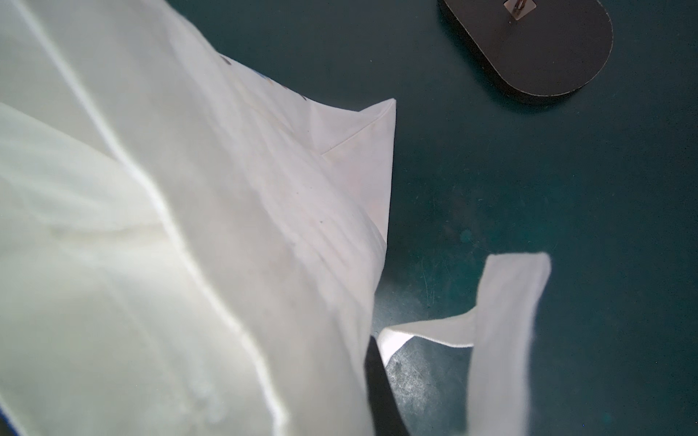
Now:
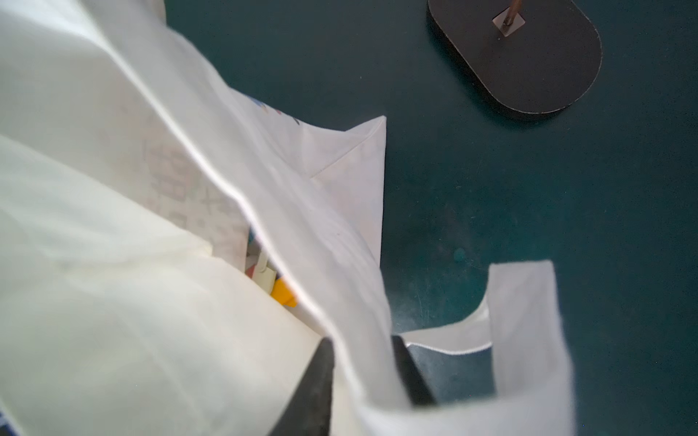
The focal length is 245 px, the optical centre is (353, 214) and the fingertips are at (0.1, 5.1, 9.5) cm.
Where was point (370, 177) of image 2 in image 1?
[379, 159]
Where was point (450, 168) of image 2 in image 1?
[459, 150]
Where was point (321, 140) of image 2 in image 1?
[330, 118]
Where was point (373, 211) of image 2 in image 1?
[381, 191]
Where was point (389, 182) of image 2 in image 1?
[397, 163]
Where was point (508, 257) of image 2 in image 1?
[513, 241]
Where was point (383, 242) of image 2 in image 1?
[390, 223]
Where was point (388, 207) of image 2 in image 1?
[396, 188]
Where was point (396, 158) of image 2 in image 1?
[405, 140]
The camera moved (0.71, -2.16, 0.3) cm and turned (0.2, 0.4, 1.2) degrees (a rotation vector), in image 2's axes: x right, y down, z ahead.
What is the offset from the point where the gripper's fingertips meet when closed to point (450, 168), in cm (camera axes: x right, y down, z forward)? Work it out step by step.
In image 1: (459, 150)
Lens distortion: small, but non-square pixels can throw off triangulation
Depth by eye ≈ 29.2 cm
Right of the camera ≈ 11.6 cm
Down from the camera ≈ -5.2 cm
From the fingertips = (right, down, depth) - fingertips = (11.6, -5.2, 29.2) - (0.1, 5.1, 9.5) = (11.5, -10.3, 19.7) cm
Is that point where the fingertips would close? no
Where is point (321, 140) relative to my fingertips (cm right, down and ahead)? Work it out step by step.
In image 1: (330, 118)
Lens distortion: small, but non-square pixels can throw off triangulation
Depth by eye ≈ 32.1 cm
Right of the camera ≈ -4.1 cm
Down from the camera ≈ -9.1 cm
From the fingertips = (right, down, depth) - fingertips = (-4.1, -9.1, 32.1) - (0.1, 5.1, 9.5) = (-4.2, -14.2, 22.6) cm
Is that point where the fingertips would close? no
